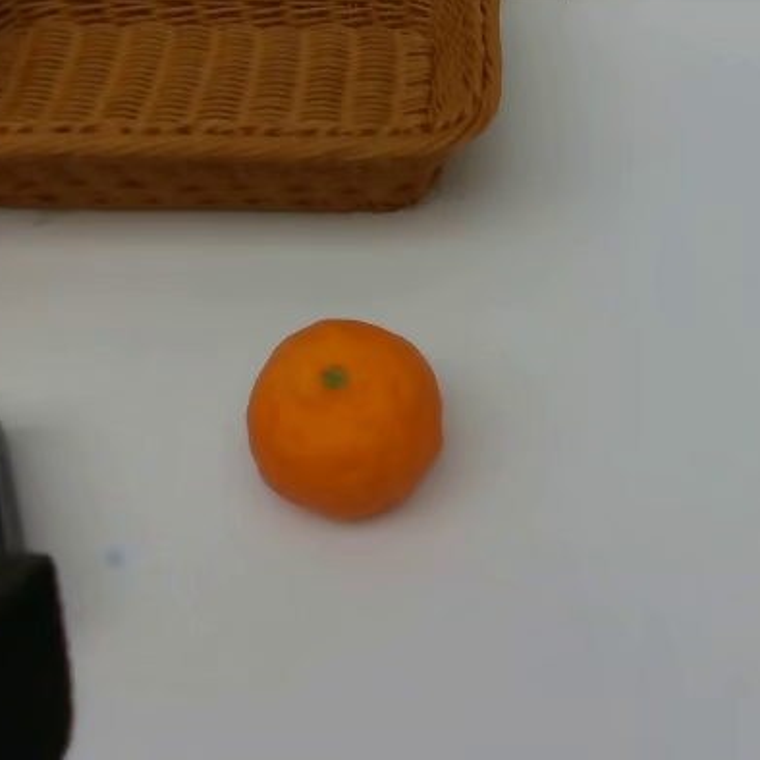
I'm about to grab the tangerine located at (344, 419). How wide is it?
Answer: 0.071 meters
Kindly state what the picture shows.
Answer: The picture shows an orange citrus fruit on a whitish surface, near a brown wicker basket that is only partly in view.
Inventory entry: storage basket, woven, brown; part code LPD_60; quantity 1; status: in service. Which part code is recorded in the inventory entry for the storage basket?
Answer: The recorded part code is LPD_60.
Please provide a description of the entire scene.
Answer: A round orange fruit with a small green mark at its stem end rests on a plain, pale surface. A brown woven basket is partly visible at the upper left, and a dark object enters the view at the lower left edge. There is also a faint bluish spot on the surface.
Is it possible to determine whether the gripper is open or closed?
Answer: No, only a dark part at the left edge is visible, so the state of the gripper cannot be determined.
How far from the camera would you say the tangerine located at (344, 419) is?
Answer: 0.402 meters
